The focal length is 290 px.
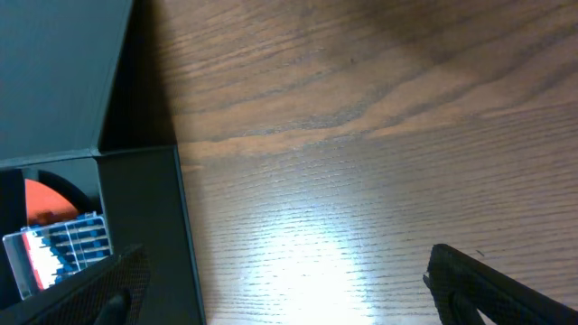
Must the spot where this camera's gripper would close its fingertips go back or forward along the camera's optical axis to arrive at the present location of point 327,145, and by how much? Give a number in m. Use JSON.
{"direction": "forward", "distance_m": 0.131}

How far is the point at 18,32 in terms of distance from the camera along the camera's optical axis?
0.884 feet

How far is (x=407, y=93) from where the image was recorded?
206mm

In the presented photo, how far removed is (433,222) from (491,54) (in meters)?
0.120

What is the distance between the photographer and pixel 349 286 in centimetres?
23.6

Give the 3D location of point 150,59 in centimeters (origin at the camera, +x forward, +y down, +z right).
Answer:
(25.7, -9.0, -12.0)

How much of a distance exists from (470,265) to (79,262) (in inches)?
12.89

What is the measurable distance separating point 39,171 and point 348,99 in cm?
32.5

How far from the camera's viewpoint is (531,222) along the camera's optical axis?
0.644ft

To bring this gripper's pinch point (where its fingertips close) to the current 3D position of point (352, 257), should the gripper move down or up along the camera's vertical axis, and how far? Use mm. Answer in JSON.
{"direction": "down", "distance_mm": 42}

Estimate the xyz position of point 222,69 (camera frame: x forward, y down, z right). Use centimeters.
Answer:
(24.0, -7.6, -5.2)

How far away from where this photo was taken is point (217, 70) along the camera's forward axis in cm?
24.2

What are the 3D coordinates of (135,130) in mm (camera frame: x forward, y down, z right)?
(271, -29, -140)

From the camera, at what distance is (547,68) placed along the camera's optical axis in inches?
7.20

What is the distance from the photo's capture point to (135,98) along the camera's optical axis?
26.6 centimetres

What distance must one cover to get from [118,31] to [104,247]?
0.191 meters

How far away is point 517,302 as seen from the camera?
6.1cm

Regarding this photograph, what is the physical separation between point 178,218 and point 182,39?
155 millimetres

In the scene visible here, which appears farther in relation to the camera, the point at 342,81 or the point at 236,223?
the point at 236,223

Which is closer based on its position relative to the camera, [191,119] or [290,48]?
[290,48]

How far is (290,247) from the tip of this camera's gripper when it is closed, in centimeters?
15.5

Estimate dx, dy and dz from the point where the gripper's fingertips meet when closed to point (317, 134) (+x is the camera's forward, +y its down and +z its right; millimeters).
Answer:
(132, -56, 24)

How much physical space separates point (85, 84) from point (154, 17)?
0.282 feet

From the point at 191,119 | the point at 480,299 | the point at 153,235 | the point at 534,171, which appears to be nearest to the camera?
the point at 480,299

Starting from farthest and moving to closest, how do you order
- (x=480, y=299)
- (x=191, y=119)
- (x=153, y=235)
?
(x=191, y=119), (x=153, y=235), (x=480, y=299)

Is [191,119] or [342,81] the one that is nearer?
[342,81]

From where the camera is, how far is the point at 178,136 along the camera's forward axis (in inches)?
10.22
